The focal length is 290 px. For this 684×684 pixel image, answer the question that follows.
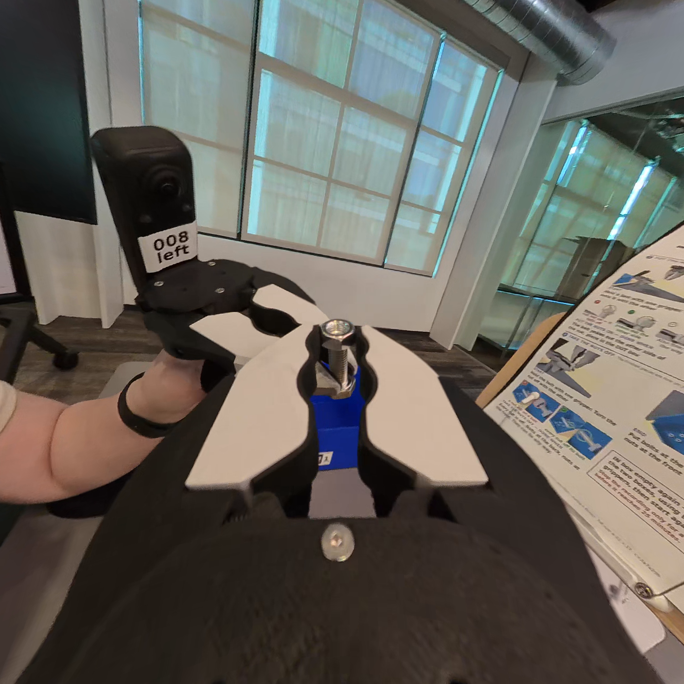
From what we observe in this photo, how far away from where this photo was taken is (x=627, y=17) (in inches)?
86.26

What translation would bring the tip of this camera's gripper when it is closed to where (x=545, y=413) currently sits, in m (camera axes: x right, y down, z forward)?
(0.285, 0.105, 0.253)

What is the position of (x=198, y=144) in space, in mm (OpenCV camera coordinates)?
(-1141, -1579, 2290)

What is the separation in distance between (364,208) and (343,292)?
87.4 cm

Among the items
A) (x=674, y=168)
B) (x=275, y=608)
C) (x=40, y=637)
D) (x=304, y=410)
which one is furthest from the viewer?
(x=674, y=168)

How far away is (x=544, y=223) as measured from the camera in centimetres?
380.9

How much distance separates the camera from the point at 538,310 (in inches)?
158.32

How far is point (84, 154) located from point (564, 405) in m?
1.515

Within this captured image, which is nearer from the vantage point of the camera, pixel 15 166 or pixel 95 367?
pixel 15 166

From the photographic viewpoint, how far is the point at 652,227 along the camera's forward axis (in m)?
4.478

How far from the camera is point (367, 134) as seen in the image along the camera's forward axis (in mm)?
2666

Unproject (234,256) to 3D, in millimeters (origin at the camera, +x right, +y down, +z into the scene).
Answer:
(-994, -789, 2655)

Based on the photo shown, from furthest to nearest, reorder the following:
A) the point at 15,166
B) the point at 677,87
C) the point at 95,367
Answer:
the point at 677,87 > the point at 95,367 > the point at 15,166

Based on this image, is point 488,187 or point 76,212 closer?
point 76,212

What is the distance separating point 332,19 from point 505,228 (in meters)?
2.468

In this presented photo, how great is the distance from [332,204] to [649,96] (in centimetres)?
245.8

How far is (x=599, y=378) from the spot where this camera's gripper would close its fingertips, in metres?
0.400

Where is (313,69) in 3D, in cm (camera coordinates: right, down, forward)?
(-23.3, -221.8, 233.4)

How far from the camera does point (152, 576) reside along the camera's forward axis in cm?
4.6

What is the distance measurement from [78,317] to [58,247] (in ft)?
1.740

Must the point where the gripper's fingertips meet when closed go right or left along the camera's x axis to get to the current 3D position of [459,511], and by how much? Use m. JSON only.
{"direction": "right", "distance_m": 0.026}

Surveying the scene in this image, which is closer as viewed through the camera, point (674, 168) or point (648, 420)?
point (648, 420)

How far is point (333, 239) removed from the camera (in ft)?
9.748

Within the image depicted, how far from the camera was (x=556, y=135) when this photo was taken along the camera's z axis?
9.273ft

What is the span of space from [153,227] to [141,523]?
0.173 metres

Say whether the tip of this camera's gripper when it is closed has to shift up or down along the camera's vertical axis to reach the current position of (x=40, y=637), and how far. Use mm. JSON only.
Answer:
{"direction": "down", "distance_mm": 265}

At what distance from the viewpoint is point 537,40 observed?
2137mm
